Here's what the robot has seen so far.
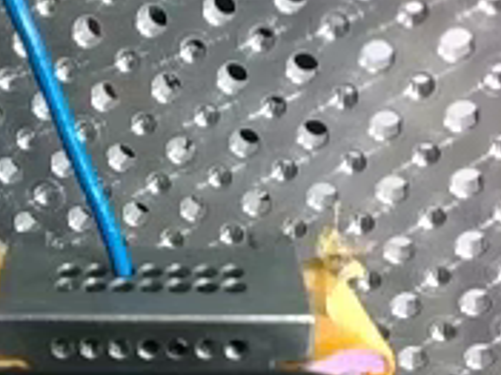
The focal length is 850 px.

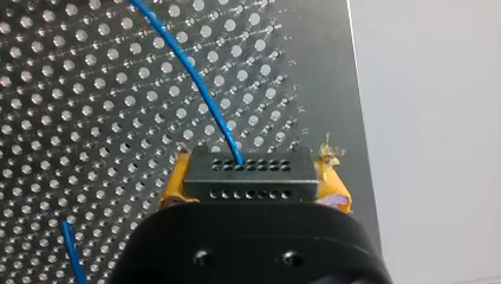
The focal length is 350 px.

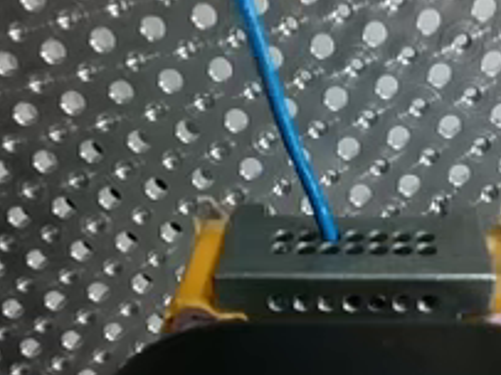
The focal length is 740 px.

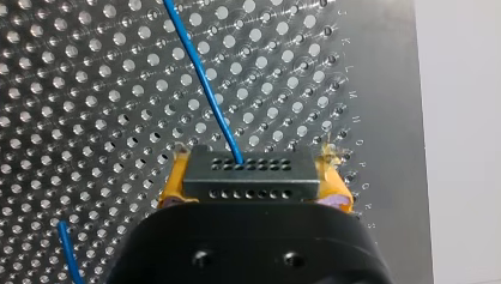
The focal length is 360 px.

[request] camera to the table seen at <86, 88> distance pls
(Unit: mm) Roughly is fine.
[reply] about 288mm
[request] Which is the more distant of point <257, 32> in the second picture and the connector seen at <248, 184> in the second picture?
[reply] point <257, 32> in the second picture
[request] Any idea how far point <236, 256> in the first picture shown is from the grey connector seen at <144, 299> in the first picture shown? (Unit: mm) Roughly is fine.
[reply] about 17mm
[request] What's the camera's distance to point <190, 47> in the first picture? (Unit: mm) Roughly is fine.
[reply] about 248mm
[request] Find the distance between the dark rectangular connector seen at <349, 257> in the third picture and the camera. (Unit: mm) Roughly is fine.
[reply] about 116mm
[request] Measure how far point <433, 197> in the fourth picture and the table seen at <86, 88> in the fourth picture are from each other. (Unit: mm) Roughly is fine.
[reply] about 311mm
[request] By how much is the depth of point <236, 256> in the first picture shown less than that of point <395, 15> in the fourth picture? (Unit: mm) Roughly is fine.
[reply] 130mm
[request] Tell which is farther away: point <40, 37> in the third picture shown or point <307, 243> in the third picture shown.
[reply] point <40, 37> in the third picture shown
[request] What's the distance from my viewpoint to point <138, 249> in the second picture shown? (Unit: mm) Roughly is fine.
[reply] about 76mm
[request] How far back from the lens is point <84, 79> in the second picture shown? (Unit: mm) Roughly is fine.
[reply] about 304mm
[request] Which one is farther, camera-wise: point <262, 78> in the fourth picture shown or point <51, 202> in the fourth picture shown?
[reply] point <51, 202> in the fourth picture shown
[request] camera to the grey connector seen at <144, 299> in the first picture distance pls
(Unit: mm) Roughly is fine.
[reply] about 115mm
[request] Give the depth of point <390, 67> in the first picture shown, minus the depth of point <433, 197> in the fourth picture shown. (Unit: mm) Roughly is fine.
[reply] -84mm
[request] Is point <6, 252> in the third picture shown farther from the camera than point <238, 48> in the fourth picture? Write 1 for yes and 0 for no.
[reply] 1
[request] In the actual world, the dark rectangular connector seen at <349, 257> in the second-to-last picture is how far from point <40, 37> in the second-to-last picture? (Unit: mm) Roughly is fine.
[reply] about 213mm
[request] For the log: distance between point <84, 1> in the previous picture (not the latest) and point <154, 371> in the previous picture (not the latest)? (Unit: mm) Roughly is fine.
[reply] about 227mm
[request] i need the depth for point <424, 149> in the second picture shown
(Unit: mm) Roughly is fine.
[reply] about 332mm
